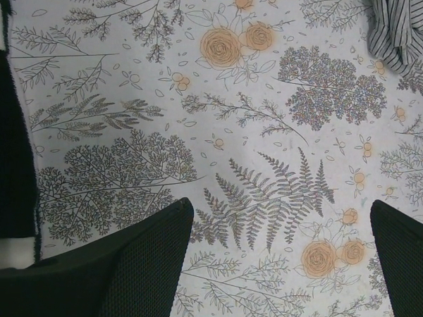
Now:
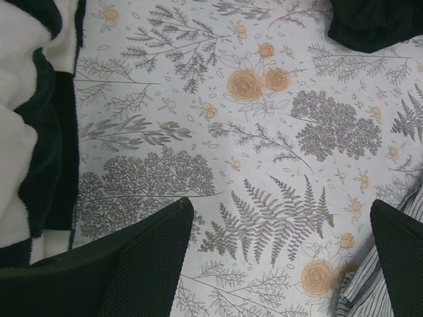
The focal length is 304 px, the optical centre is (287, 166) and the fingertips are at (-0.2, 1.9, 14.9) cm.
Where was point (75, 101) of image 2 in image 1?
[13, 85]
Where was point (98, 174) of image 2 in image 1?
[59, 168]
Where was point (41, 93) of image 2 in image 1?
out of view
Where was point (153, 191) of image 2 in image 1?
[126, 182]
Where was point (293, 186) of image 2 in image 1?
[286, 162]
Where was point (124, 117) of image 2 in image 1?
[80, 98]
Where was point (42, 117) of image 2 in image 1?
out of view
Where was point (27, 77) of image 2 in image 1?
out of view
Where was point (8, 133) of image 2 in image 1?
out of view
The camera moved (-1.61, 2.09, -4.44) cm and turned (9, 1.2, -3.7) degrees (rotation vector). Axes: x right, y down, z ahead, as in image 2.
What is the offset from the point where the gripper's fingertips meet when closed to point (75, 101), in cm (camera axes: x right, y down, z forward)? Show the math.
In image 1: (13, 85)
Lens distortion: small
Corrected for the turn = (13, 85) rotated by (-9, -1.2, 3.7) degrees = (15, 116)
Parallax in x = 15 - 75 = -60 px
Pixels from centre = 15 - 287 = -272 px
Depth = (focal length * move right - pixels from centre * move ahead) / parallax = (304 * (-1.61) - (-272) * (-4.44)) / (-60) = (-489.44 - 1207.68) / (-60) = -1697.12 / (-60) = 28.3 cm
Right of the camera: about -20.0 cm
Down from the camera: about -6.1 cm
Offset = (right, down, depth) - fingertips = (-20.0, -6.1, 28.3) - (-0.2, 1.9, 14.9) = (-19.8, -8.0, 13.4) cm
Would closing now pinch that exact spot? no
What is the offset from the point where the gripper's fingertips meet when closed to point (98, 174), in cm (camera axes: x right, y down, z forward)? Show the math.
In image 1: (59, 168)
Lens distortion: small
Corrected for the turn = (59, 168) rotated by (-9, -1.2, 3.7) degrees = (45, 201)
Parallax in x = 45 - 98 = -53 px
Pixels from centre = 45 - 287 = -242 px
Depth = (focal length * move right - pixels from centre * move ahead) / parallax = (304 * (-1.61) - (-242) * (-4.44)) / (-53) = (-489.44 - 1074.48) / (-53) = -1563.92 / (-53) = 29.5 cm
Right of the camera: about -18.6 cm
Down from the camera: about 0.8 cm
Offset = (right, down, depth) - fingertips = (-18.6, 0.8, 29.5) - (-0.2, 1.9, 14.9) = (-18.4, -1.1, 14.6) cm
Would closing now pinch that exact spot? no
